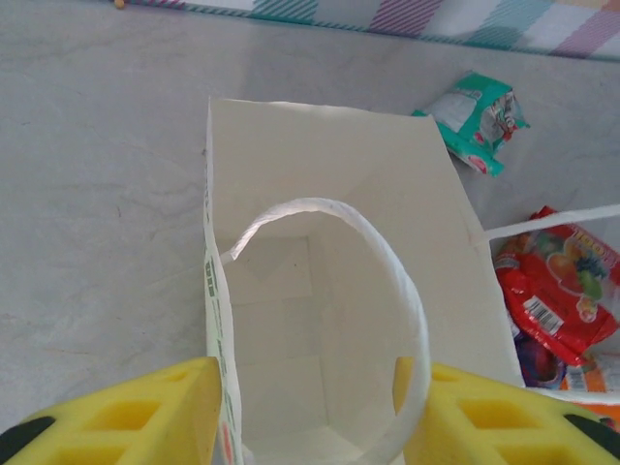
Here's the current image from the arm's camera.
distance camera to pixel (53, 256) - 37 cm
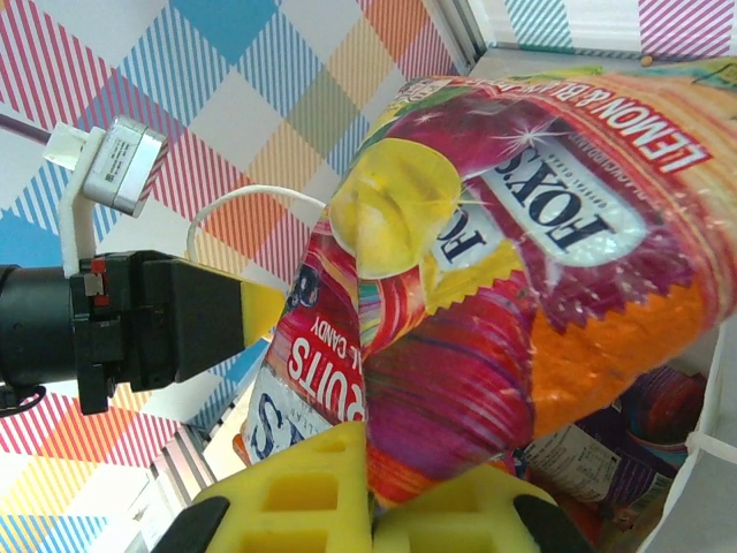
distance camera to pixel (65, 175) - 45 cm
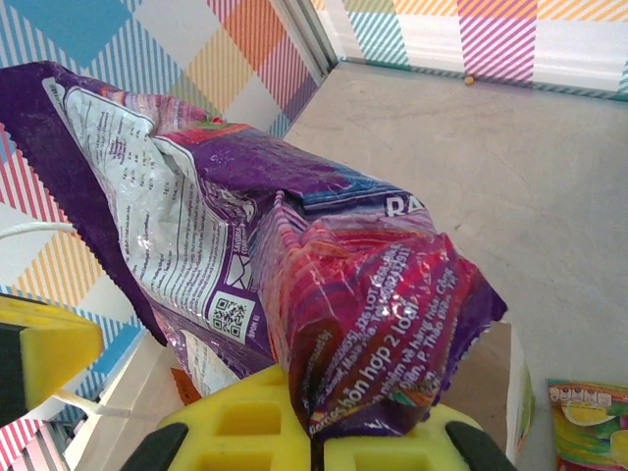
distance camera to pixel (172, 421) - 6 cm
